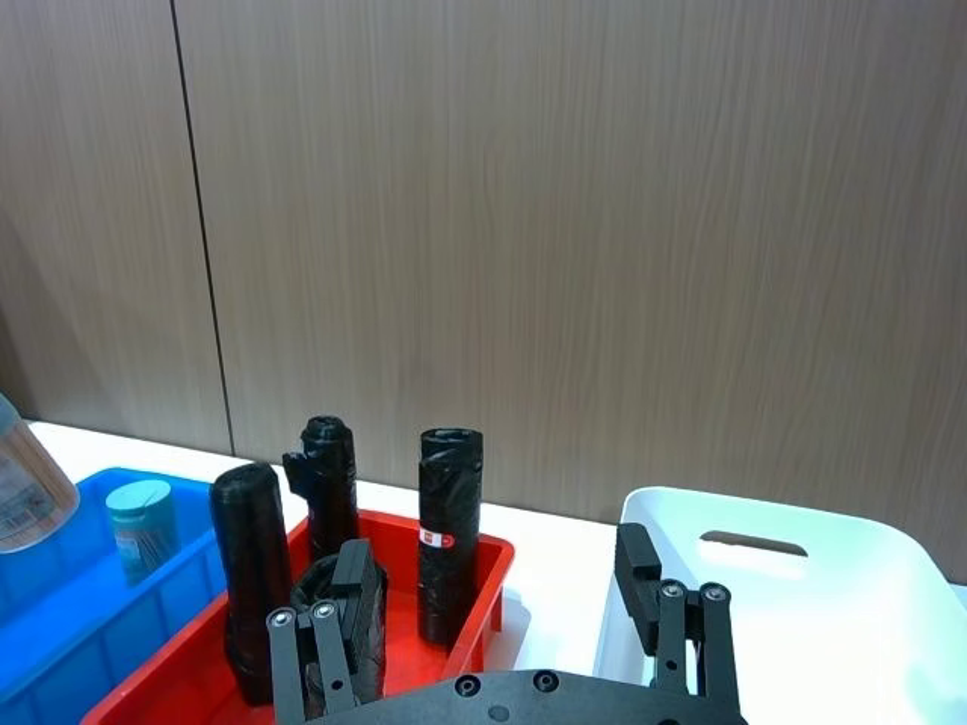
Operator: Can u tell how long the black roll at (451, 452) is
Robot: Approx. 16.4 centimeters.
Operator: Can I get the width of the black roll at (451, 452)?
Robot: Approx. 4.1 centimeters.
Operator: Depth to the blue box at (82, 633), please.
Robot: Approx. 36.7 centimeters.
